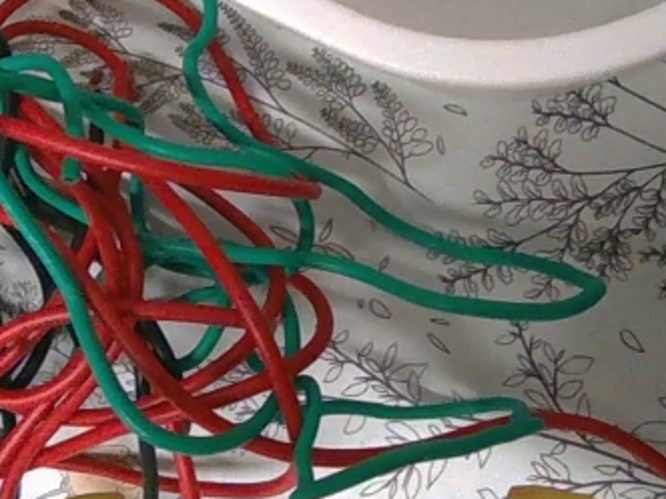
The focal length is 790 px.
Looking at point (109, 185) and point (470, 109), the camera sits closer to point (109, 185).
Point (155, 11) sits 182 mm from the camera.
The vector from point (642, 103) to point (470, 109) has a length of 34 mm.
